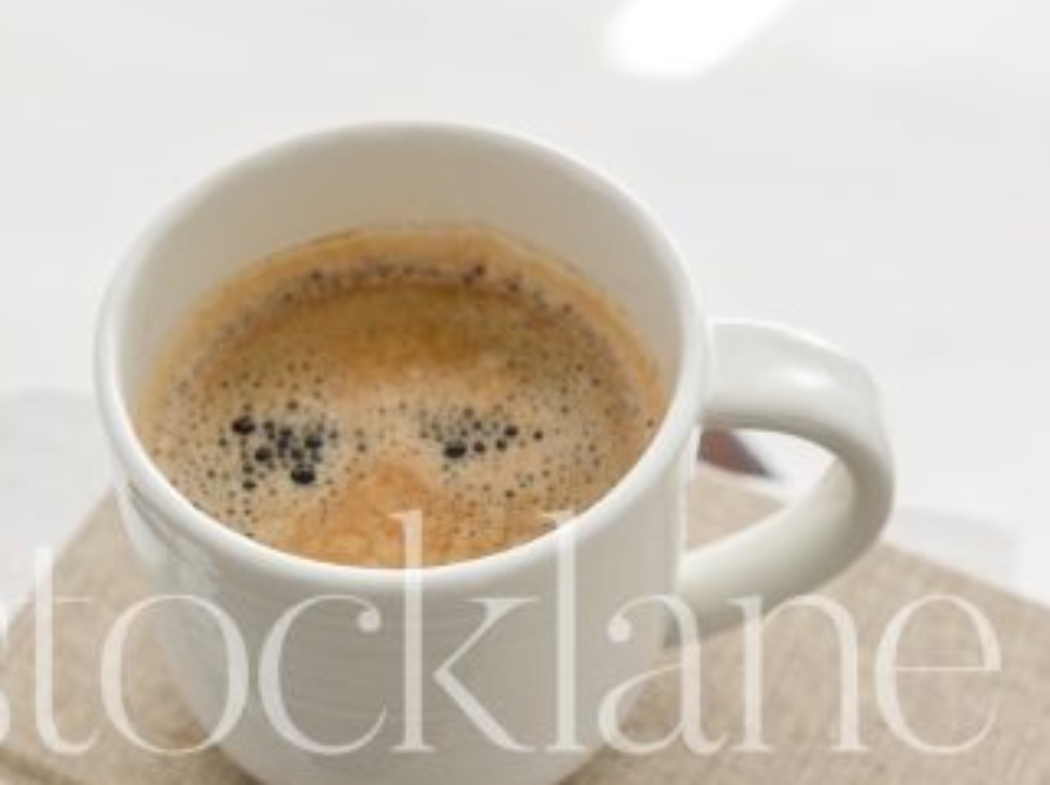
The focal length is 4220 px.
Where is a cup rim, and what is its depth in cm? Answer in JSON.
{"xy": [371, 574], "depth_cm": 58.8}
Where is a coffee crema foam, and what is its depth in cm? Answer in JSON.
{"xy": [400, 397], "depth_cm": 65.5}
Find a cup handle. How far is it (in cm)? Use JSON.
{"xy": [822, 511], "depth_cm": 63.3}
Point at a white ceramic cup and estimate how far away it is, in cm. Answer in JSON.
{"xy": [502, 616], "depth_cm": 59.6}
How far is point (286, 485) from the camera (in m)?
0.638
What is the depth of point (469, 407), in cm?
65.4
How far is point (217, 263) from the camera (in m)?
0.645
